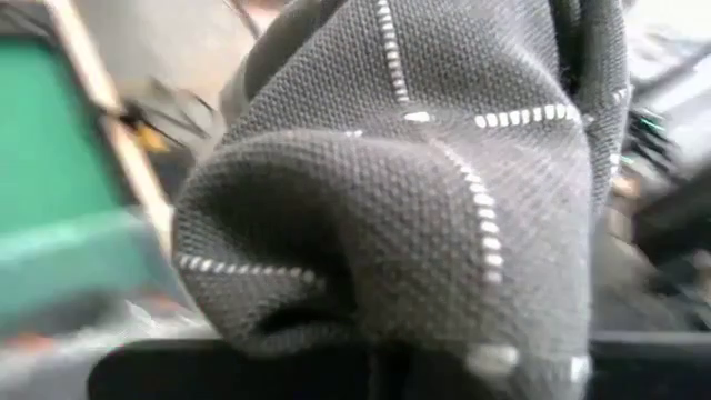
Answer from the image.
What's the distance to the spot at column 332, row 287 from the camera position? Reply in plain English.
Maybe 0.068 metres.
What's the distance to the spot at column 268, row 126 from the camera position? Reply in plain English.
Maybe 0.077 metres.
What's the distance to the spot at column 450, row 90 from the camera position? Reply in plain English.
Maybe 0.077 metres.
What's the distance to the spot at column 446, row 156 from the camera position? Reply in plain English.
Maybe 0.062 metres.
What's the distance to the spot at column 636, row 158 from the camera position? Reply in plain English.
Maybe 2.831 metres.
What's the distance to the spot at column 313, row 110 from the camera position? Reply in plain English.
Maybe 0.077 metres.
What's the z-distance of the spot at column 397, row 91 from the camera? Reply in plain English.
The depth is 0.078 metres.
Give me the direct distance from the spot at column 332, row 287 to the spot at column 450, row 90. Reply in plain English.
Close to 0.048 metres.
